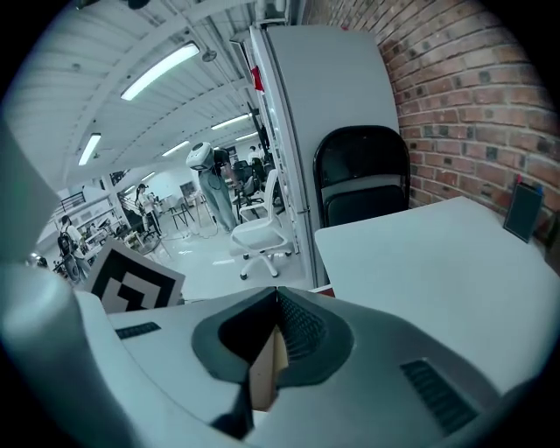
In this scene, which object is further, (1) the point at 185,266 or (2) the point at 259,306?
(1) the point at 185,266

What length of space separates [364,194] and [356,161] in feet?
0.464

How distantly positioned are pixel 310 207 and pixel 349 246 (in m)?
0.341

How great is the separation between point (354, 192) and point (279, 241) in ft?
2.151

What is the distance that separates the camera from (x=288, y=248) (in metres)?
1.345

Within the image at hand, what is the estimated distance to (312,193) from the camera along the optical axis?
52.3 centimetres

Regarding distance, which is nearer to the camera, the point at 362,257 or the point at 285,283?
the point at 362,257

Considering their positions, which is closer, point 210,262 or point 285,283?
point 285,283

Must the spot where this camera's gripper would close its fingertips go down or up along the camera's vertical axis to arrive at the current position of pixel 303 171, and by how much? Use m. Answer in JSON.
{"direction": "up", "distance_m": 0.248}

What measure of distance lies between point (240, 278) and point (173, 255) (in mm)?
1754

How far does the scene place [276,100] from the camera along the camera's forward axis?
1.214 ft

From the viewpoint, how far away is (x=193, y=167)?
157.5 centimetres

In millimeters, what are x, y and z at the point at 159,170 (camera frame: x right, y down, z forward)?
(-3905, -1702, 3317)

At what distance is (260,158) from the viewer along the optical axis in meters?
3.055

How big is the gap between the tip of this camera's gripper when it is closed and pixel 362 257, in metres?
0.176

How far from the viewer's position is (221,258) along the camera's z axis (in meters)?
1.647

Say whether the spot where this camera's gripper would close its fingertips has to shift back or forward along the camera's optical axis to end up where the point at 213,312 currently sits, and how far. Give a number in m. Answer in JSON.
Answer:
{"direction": "back", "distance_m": 0.045}

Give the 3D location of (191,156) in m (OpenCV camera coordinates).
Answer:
(-1.189, -0.896, 1.505)

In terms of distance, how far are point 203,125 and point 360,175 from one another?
450.1 cm

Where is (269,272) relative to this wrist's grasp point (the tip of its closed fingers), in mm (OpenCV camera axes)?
(-74, 423, 1088)

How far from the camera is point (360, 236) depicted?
0.801 ft

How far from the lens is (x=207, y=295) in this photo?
1.160 meters

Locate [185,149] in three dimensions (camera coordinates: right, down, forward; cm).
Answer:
(-287.5, -224.0, 327.5)

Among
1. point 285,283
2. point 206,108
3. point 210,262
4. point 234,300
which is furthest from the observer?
point 206,108

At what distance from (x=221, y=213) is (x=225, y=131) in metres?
2.925

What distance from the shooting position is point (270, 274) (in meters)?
1.171

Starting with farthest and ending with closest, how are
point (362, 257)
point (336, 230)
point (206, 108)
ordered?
point (206, 108), point (336, 230), point (362, 257)
